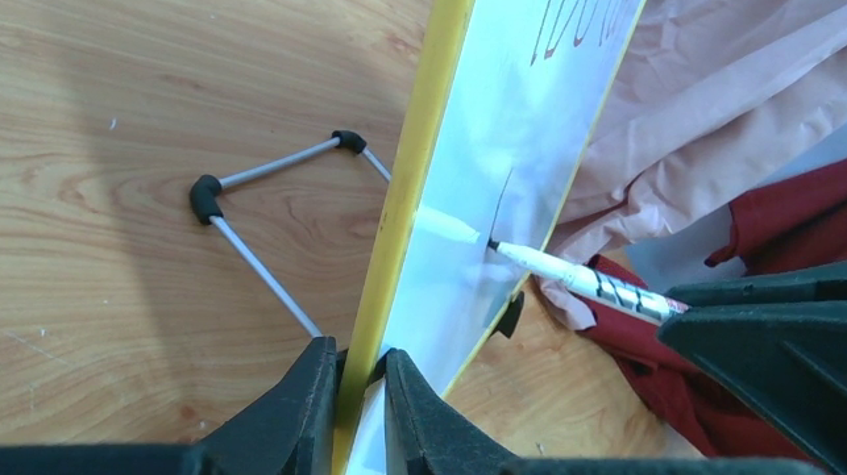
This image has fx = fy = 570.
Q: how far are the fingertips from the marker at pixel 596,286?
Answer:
approximately 10.1cm
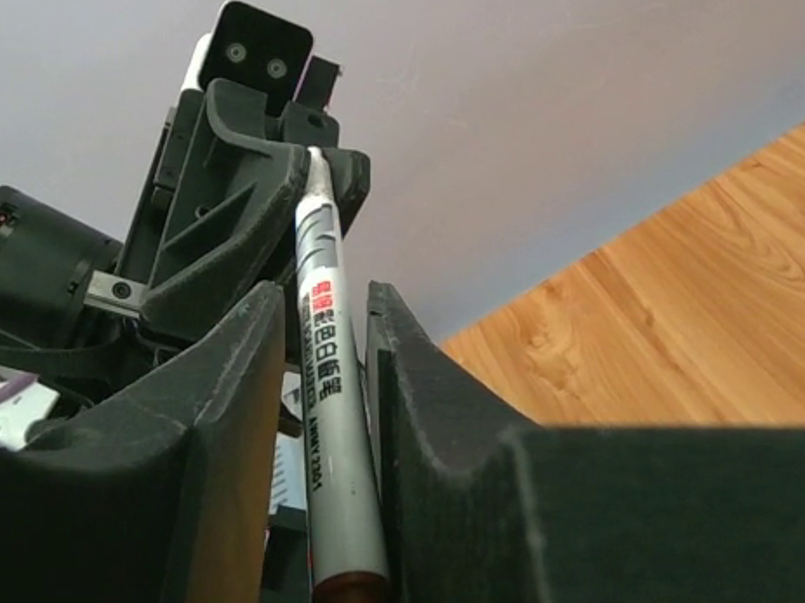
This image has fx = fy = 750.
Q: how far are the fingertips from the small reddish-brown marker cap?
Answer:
approximately 6.5cm
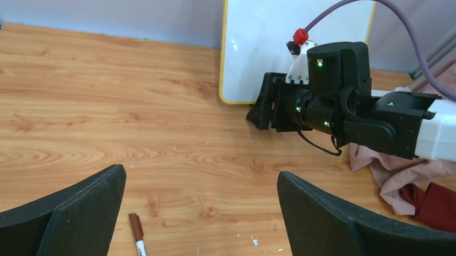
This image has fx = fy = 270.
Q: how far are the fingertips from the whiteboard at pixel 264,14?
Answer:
approximately 44.7cm
